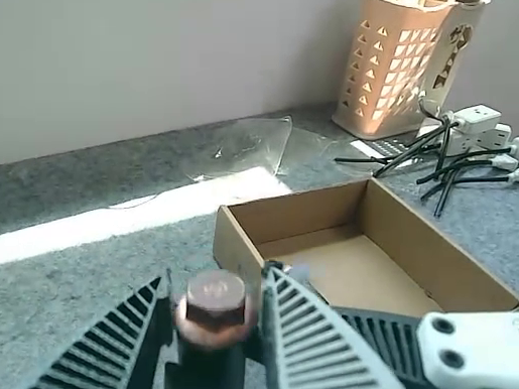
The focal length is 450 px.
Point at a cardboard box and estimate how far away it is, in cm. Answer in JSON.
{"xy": [374, 257], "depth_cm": 39.4}
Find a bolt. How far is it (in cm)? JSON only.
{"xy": [215, 292], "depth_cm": 11.8}
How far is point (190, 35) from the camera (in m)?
0.499
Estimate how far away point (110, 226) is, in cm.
40.3
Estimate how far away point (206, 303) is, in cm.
11.5
